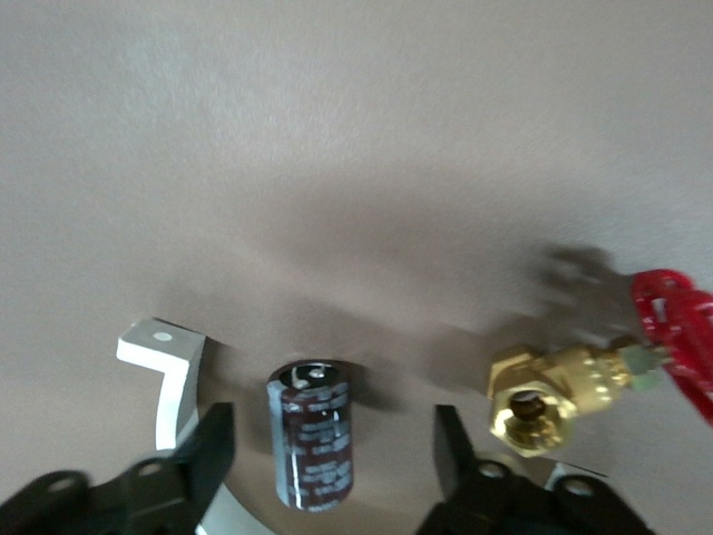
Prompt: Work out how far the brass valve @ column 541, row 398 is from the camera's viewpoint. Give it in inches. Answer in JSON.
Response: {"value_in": 5.4}

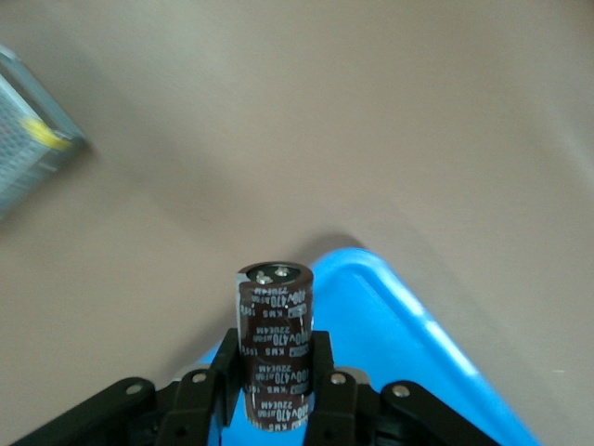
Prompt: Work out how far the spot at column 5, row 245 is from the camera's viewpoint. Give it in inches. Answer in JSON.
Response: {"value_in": 12.4}

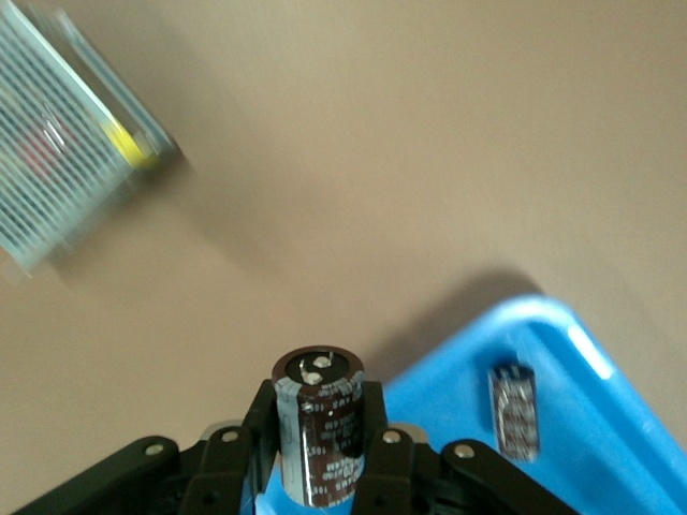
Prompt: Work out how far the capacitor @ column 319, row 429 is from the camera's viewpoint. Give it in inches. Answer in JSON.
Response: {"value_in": 5.2}

